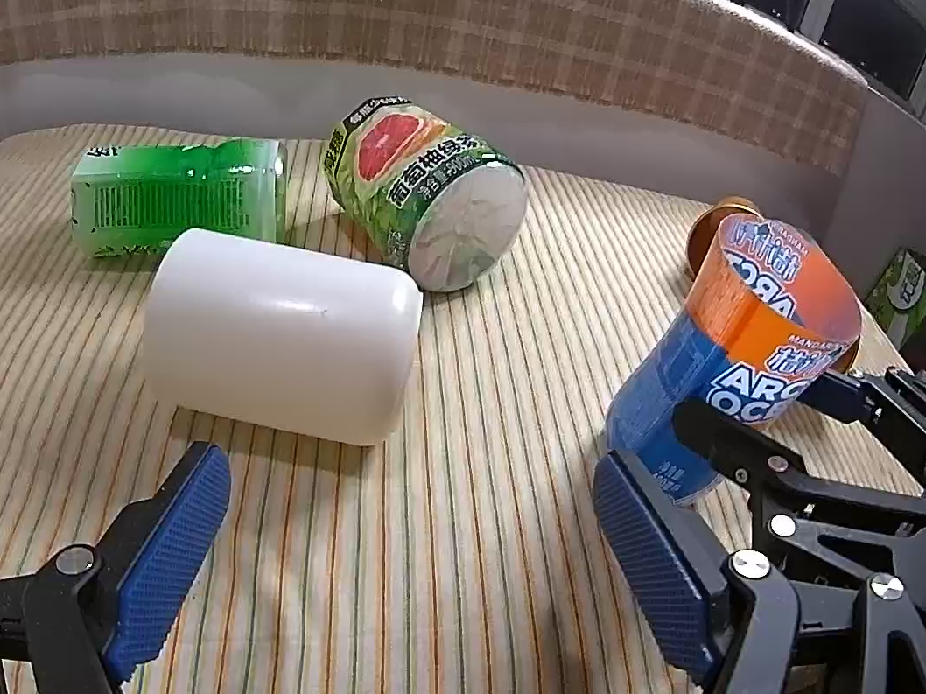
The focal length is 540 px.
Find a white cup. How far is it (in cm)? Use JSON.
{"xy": [264, 334], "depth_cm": 18.0}
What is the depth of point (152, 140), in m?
0.385
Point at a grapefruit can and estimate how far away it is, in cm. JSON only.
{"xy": [435, 196], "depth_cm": 24.6}
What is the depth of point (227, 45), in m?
0.380
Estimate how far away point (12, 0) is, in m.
0.309
